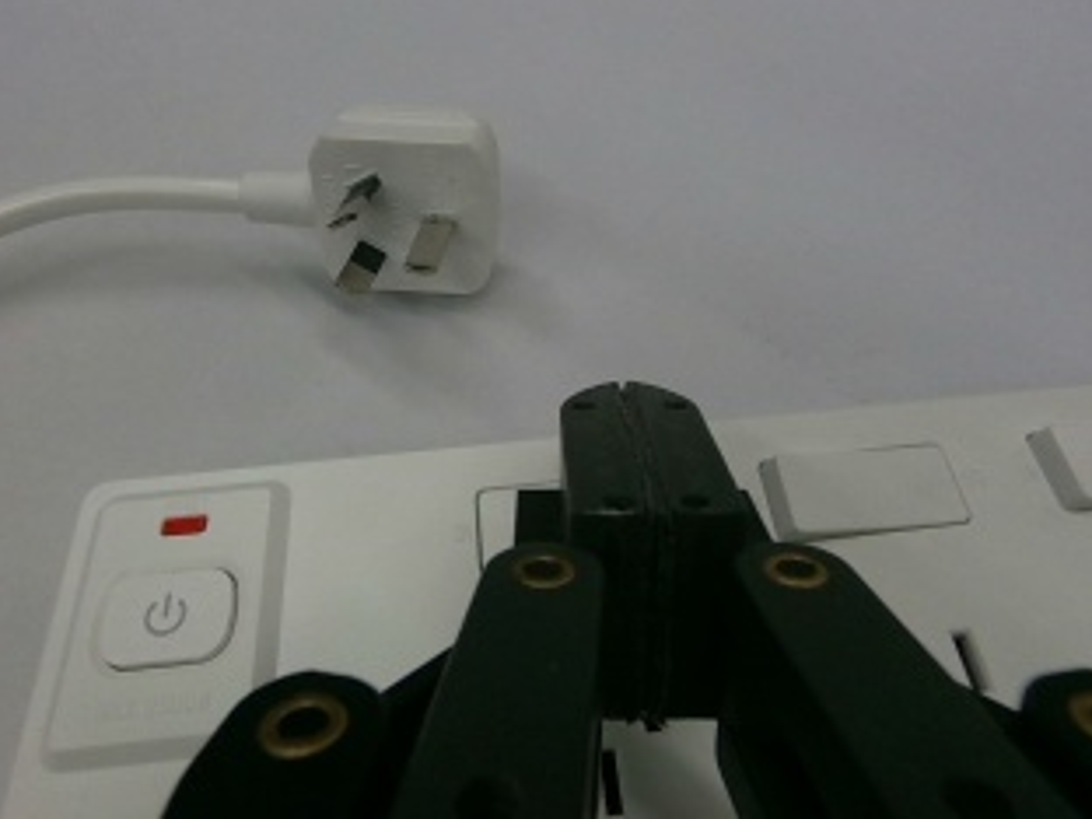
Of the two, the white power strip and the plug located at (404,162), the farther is the plug.
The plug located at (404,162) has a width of 3.6 centimetres.
